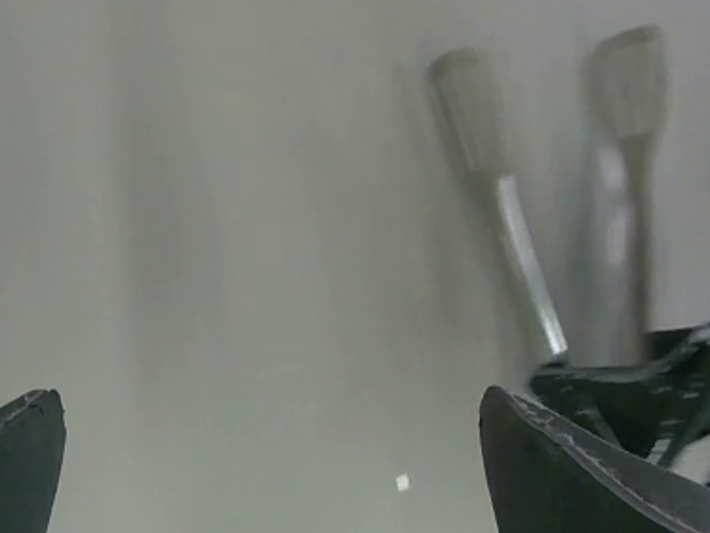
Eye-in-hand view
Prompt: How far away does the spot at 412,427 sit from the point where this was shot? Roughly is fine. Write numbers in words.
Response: Three hundred sixty-seven millimetres.

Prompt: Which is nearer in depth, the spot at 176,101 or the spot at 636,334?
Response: The spot at 176,101.

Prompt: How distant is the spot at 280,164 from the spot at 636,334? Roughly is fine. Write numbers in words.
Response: Two hundred thirty-three millimetres.

